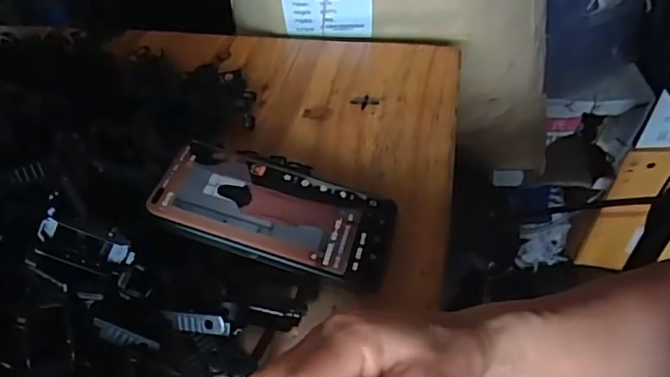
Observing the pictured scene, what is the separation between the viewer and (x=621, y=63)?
3.086 feet

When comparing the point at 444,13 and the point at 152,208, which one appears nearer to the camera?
the point at 152,208

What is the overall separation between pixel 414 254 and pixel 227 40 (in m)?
0.33

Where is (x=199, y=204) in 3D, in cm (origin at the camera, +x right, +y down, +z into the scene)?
(-9.1, 1.1, 37.0)

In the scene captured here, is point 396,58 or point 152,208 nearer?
point 152,208

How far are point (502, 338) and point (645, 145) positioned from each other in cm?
93.0

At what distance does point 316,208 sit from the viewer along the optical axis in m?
0.39

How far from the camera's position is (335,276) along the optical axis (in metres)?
0.35

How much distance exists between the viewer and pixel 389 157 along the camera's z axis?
0.45m

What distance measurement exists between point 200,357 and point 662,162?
100.2cm

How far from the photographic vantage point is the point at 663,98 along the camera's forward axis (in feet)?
3.24

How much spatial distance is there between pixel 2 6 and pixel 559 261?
4.017 ft

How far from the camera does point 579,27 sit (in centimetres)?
87.3

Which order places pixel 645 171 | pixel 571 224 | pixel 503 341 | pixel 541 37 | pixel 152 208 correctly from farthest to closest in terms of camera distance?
1. pixel 571 224
2. pixel 645 171
3. pixel 541 37
4. pixel 152 208
5. pixel 503 341

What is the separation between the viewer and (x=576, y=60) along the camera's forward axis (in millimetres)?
910

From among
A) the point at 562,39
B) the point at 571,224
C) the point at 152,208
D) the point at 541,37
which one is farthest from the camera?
the point at 571,224

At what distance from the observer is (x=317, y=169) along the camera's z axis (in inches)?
16.86

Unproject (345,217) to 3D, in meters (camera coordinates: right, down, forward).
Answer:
(0.006, 0.020, 0.387)

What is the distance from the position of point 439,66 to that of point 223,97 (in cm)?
20.1

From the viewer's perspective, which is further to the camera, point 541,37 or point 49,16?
point 49,16

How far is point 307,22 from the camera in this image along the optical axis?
0.60 metres

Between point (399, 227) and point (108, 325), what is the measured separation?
0.20 metres

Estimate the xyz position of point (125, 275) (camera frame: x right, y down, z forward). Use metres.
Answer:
(-0.118, 0.049, 0.305)
